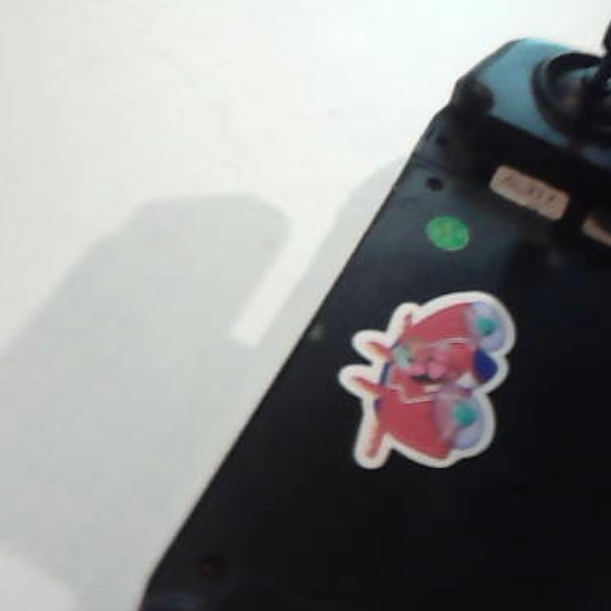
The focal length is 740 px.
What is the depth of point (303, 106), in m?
0.21
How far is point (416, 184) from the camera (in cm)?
18.5
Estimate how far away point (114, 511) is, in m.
0.15
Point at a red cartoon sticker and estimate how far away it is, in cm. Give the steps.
Location: (437, 359)
Edges: (340, 380), (501, 380)
Apparent span = 501 - 340 = 161 px
Real span ≈ 3.5 cm
Depth = focal length * real span / apparent span = 740 * 3.5 / 161 = 16.1 cm
